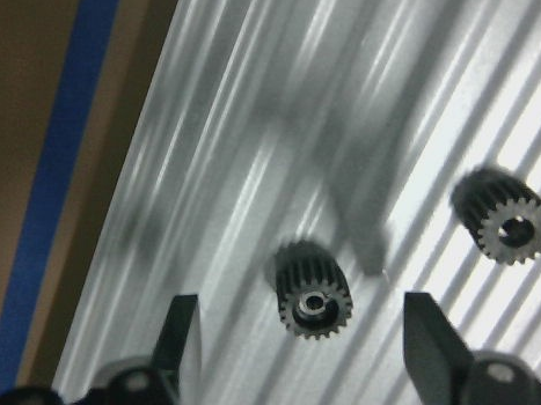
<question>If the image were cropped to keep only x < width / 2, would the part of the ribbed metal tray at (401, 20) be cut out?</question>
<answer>yes</answer>
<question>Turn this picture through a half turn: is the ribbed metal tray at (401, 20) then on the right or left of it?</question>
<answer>left</answer>
